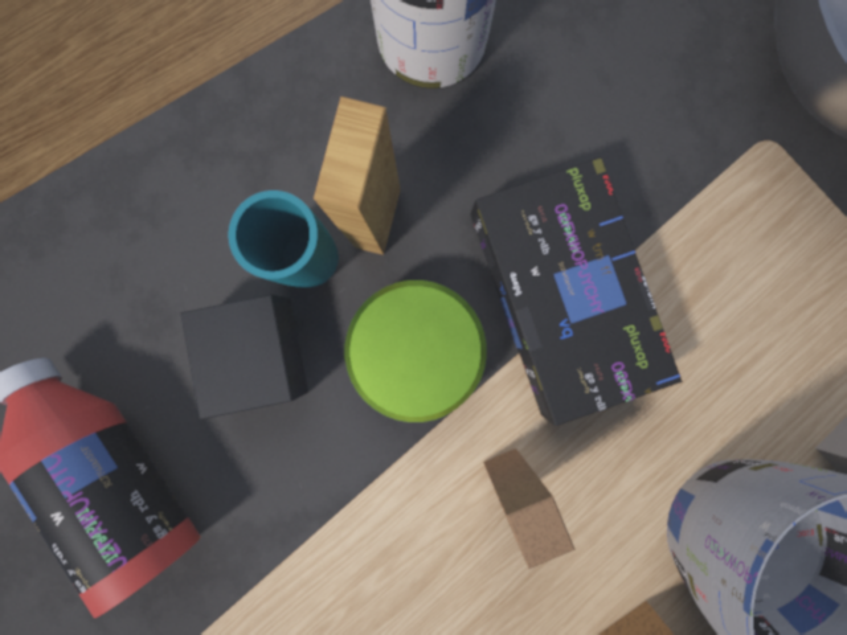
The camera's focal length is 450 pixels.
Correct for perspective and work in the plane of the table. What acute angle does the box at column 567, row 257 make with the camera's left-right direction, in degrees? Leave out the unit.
71
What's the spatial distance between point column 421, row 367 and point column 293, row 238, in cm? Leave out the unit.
12.4
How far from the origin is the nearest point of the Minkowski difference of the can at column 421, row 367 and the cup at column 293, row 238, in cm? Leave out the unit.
3.0
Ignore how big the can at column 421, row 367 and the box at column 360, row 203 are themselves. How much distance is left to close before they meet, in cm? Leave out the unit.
2.4
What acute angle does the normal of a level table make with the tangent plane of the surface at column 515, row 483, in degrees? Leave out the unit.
0
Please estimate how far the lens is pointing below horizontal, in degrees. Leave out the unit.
88
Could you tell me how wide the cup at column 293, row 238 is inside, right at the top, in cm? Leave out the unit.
3.8
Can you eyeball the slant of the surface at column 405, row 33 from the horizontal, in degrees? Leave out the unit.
90
